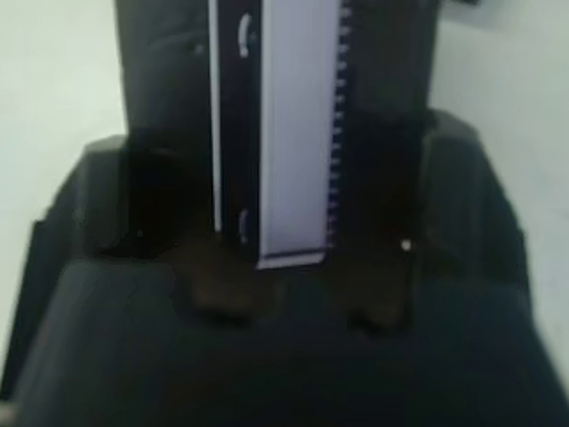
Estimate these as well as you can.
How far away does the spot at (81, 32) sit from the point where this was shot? Approximately 152 mm.
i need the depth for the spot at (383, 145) 93 mm or so.
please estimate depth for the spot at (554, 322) I'd estimate 133 mm.
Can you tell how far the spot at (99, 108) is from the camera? Looks like 147 mm.
